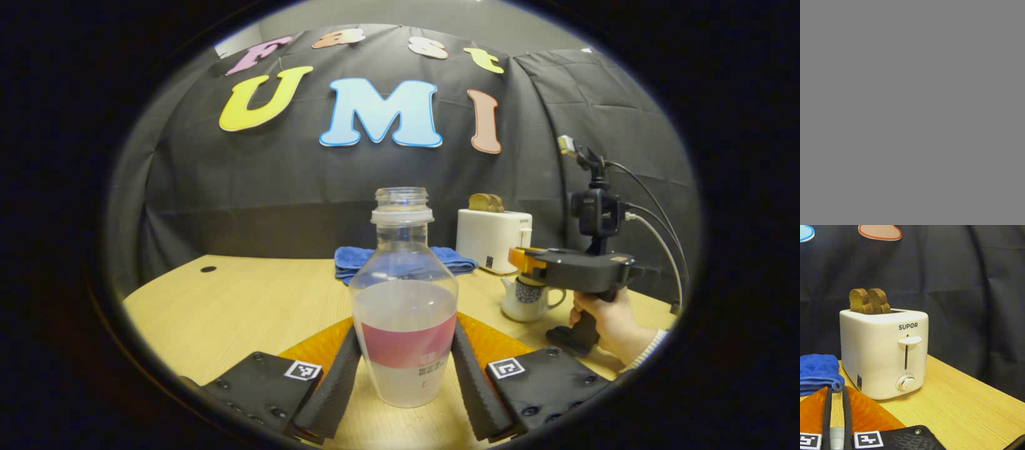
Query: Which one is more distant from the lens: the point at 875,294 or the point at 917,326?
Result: point at 875,294
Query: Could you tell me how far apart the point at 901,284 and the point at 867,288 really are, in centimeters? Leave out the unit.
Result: 11.7
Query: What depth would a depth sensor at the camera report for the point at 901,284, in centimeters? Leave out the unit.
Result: 50.9
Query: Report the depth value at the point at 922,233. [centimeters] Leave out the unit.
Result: 52.1
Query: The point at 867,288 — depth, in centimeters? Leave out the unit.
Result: 44.9
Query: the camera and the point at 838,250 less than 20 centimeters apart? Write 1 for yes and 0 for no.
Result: 0
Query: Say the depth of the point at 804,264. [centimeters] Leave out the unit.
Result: 32.2
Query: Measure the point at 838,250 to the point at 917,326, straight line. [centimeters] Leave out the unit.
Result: 32.0
